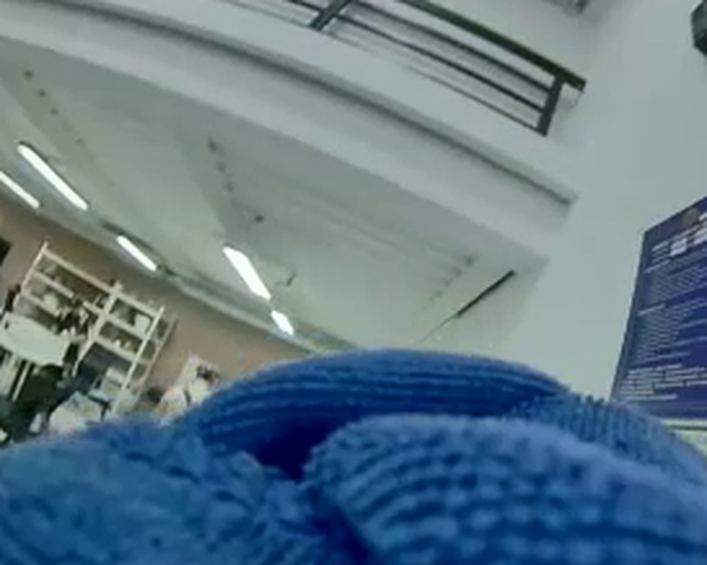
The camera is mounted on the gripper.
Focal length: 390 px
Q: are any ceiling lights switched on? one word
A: Yes
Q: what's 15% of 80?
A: 15% of 80 is 12.
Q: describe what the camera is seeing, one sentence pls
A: A tilted, blurry indoor view with crumpled blue ribbed fabric close to the camera, a white upper level with a dark railing overhead, ceiling lights and shelving at the left, and a dark blue printed panel at the right.
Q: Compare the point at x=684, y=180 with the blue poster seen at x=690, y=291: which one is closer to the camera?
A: the blue poster seen at x=690, y=291
